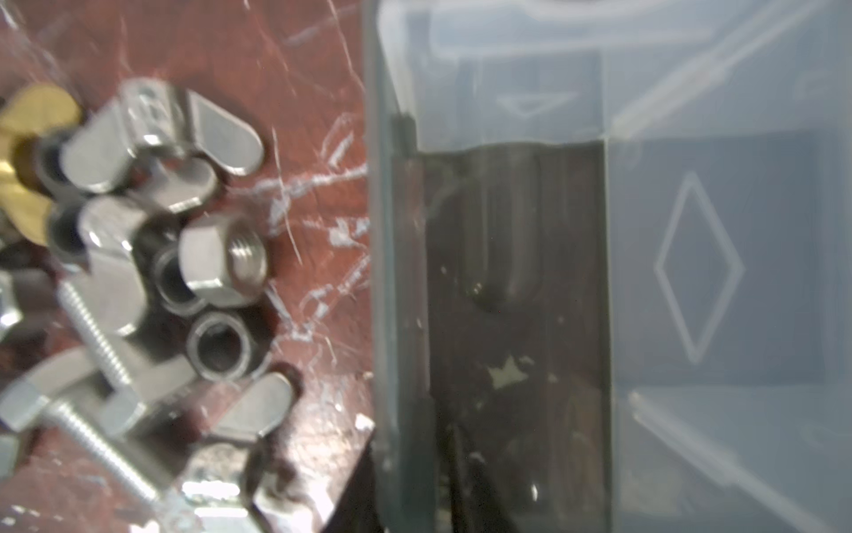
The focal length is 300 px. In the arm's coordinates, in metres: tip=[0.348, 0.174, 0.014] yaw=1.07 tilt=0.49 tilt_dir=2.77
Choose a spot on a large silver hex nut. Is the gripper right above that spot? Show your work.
Large silver hex nut: pixel (223, 261)
Where the gripper would land: (420, 431)
Gap right in the picture ~ -0.053 m
Gap up in the picture ~ 0.052 m
Picture right, in the arm's axes = (cos(yaw), sin(yaw)) = (cos(1.07), sin(1.07)) = (0.480, 0.877)
Picture up, in the arm's axes = (-sin(yaw), cos(yaw)) = (-0.877, 0.480)
Move = gap right * picture right + gap up * picture up = -0.053 * (0.480, 0.877) + 0.052 * (-0.877, 0.480) = (-0.071, -0.022) m
Goal = tip + move = (0.348, 0.174) + (-0.071, -0.022) = (0.277, 0.152) m
Length of the move = sqrt((-0.071)**2 + (-0.022)**2) = 0.074 m
Lined up (within 0.02 m)? 0.074 >= 0.02, so no
